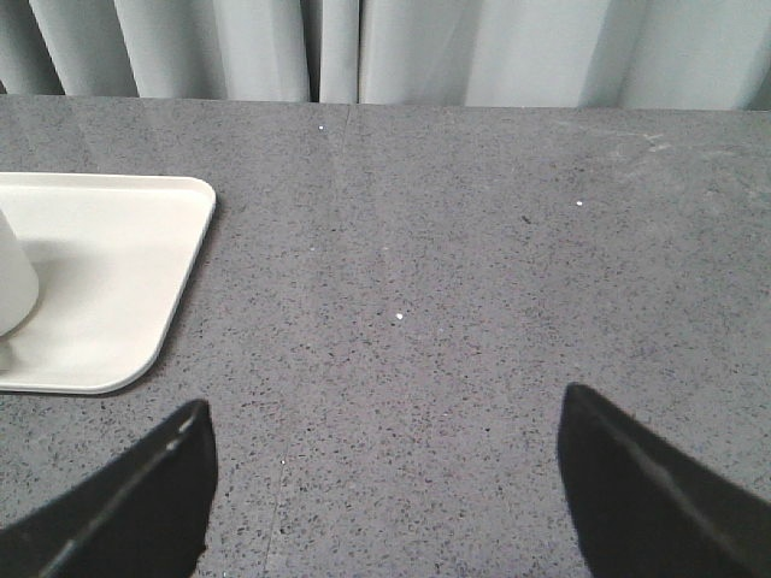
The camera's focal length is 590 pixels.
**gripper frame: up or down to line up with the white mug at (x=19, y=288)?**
down

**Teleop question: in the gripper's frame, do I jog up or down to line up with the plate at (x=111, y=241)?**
down

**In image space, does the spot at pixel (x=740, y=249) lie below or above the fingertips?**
Above.

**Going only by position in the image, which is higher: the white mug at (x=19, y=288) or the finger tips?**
The white mug at (x=19, y=288).

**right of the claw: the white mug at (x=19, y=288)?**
No.

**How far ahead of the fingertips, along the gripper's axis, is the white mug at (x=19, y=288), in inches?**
10.9

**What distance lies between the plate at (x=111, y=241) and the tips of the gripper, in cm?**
42.5

